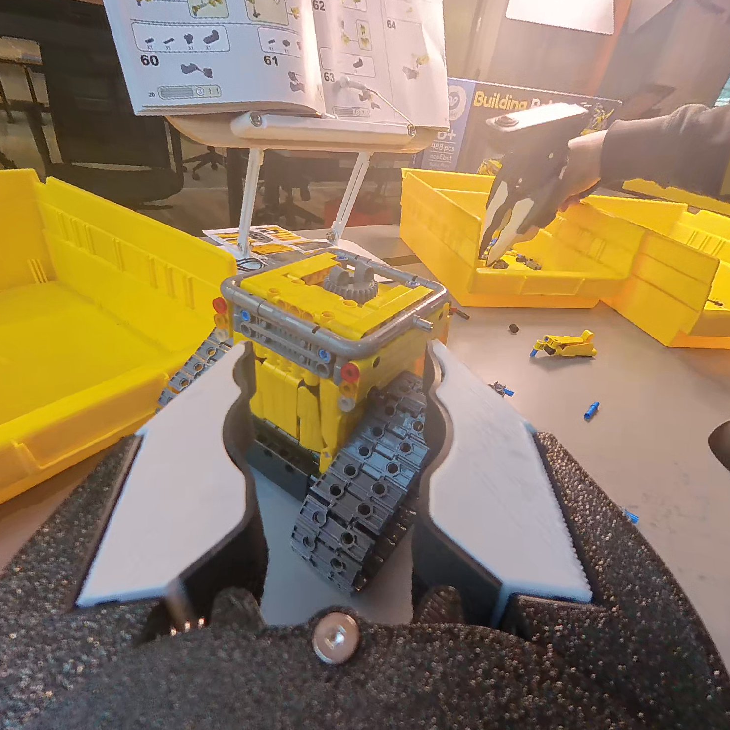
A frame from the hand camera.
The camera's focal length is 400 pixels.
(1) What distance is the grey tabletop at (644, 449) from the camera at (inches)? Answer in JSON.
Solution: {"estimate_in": 12}
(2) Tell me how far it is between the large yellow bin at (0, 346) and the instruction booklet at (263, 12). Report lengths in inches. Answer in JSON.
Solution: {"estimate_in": 14}
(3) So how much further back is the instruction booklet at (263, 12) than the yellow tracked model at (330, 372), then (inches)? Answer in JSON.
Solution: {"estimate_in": 7}
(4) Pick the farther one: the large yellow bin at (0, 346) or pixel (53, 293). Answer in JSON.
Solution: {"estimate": "pixel (53, 293)"}
